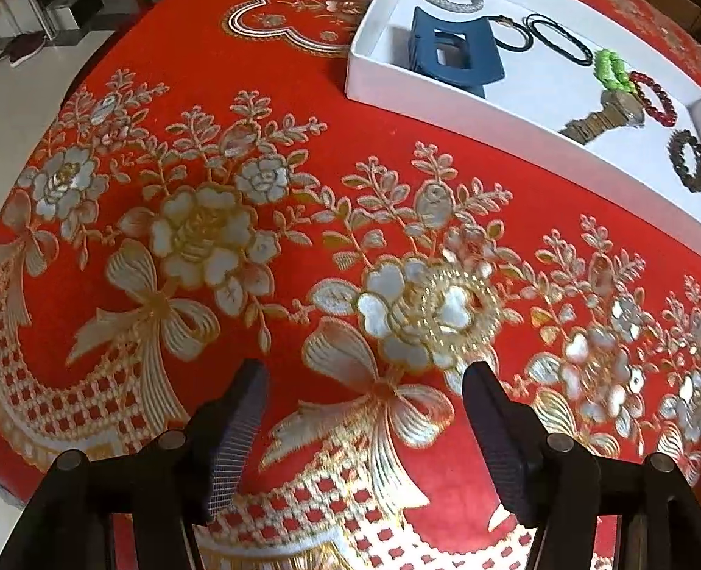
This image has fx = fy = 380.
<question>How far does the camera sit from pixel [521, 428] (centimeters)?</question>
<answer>8.1 centimeters.</answer>
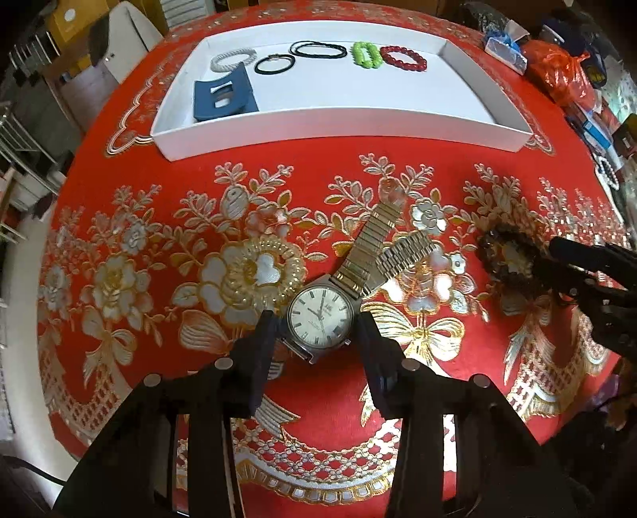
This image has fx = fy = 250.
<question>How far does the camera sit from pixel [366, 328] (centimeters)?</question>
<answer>10.5 centimeters.</answer>
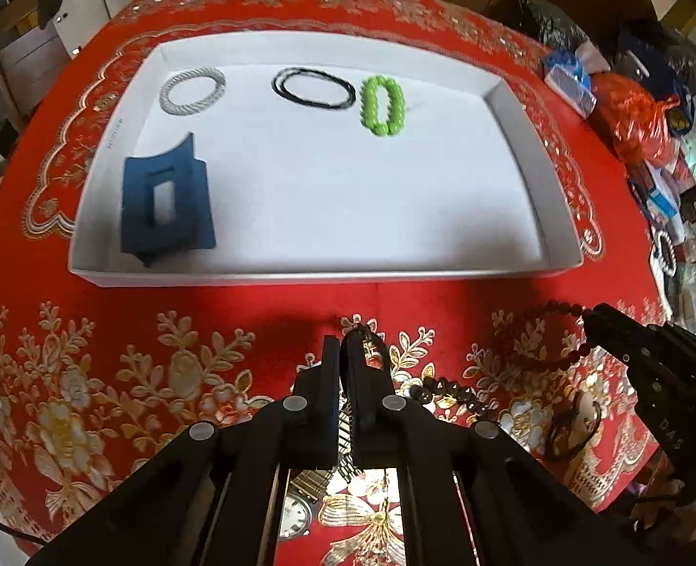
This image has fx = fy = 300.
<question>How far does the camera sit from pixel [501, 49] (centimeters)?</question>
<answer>33.2 centimeters.</answer>
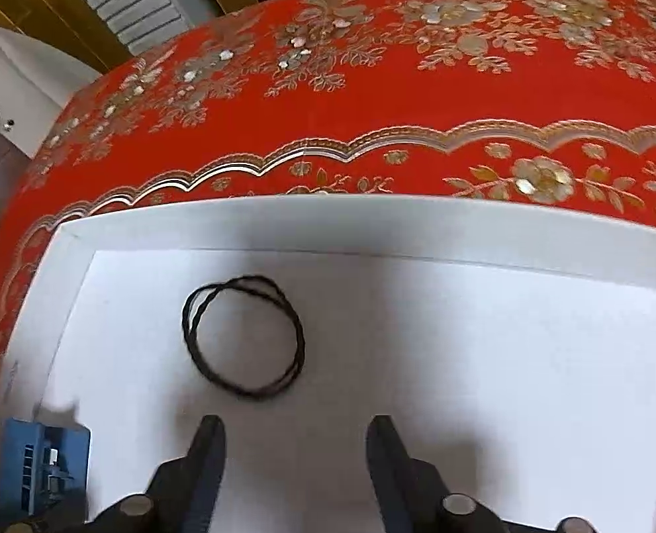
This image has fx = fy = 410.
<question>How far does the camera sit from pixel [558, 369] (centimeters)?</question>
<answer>12.7 centimeters.</answer>
